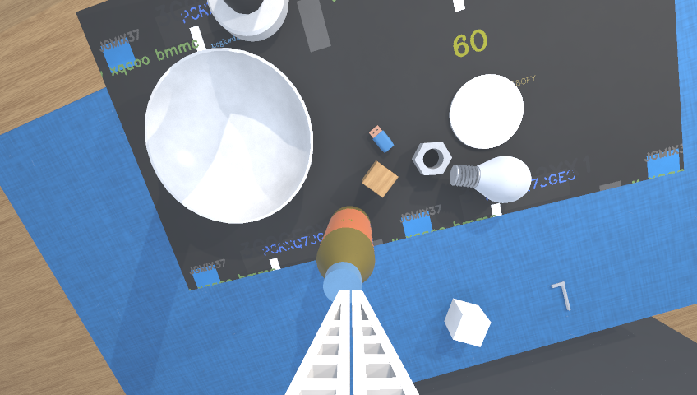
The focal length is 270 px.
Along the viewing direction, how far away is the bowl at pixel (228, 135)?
The camera is 0.350 m from the bowl at pixel (228, 135).
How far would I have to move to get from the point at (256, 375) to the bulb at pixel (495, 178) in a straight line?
Around 0.440 m, point to point.
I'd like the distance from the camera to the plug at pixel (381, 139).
Maybe 0.337 m.
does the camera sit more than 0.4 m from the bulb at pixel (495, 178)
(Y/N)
N
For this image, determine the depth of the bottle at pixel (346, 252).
It's 0.235 m away.
